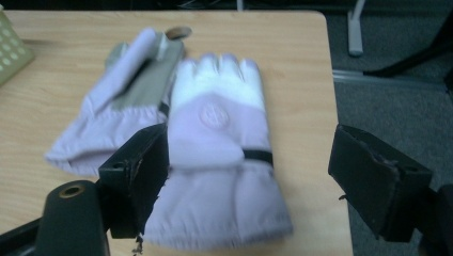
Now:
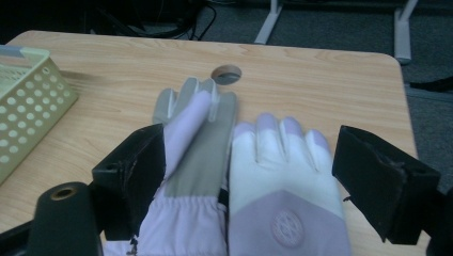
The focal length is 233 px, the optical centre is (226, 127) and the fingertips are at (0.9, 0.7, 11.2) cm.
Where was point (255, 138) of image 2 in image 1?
[196, 66]
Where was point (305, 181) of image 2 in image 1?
[233, 87]
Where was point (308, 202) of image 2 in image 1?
[235, 101]
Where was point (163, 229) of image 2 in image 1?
[107, 130]
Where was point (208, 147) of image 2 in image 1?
[154, 76]
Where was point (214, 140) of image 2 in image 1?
[159, 71]
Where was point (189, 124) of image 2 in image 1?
[135, 54]
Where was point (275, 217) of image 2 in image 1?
[203, 108]
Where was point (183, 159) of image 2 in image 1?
[130, 84]
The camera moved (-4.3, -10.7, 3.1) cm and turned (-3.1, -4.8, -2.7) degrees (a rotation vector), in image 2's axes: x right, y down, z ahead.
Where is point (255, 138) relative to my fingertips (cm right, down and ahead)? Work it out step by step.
Match in image 1: (196, 66)
Lens distortion: small
With the camera's turn undone = (196, 66) rotated by (3.1, 4.8, 2.7) degrees = (219, 52)
Disparity in y = 52 - 138 = -86 px
Pixels from centre = 52 - 127 = -75 px
Depth = (focal length * move down - pixels from centre * move ahead) / disparity = (233 * (-10.7) - (-75) * 3.1) / (-86) = (-2493.1 - (-232.5)) / (-86) = -2260.6 / (-86) = 26.3 cm
Right of the camera = (x - centre x) * depth / focal length = (255 - 226) * 26.3 / 233 = 3.3 cm
Down from the camera = (y - centre y) * depth / focal length = (138 - 127) * 26.3 / 233 = 1.2 cm
From the fingertips = (right, down, depth) - fingertips = (3.3, 1.2, 26.3) - (0.9, 0.7, 11.2) = (2.4, 0.5, 15.1) cm
Would closing now pinch that exact spot? no
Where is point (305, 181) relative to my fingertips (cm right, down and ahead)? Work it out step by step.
Match in image 1: (233, 87)
Lens distortion: small
With the camera's turn undone = (233, 87) rotated by (3.1, 4.8, 2.7) degrees = (255, 74)
Disparity in y = 74 - 181 = -107 px
Pixels from centre = 74 - 127 = -53 px
Depth = (focal length * move down - pixels from centre * move ahead) / disparity = (233 * (-10.7) - (-53) * 3.1) / (-107) = (-2493.1 - (-164.3)) / (-107) = -2328.8 / (-107) = 21.8 cm
Right of the camera = (x - centre x) * depth / focal length = (305 - 226) * 21.8 / 233 = 7.4 cm
Down from the camera = (y - centre y) * depth / focal length = (181 - 127) * 21.8 / 233 = 5.1 cm
From the fingertips = (right, down, depth) - fingertips = (7.4, 5.1, 21.8) - (0.9, 0.7, 11.2) = (6.5, 4.4, 10.6) cm
Would closing now pinch that exact spot? no
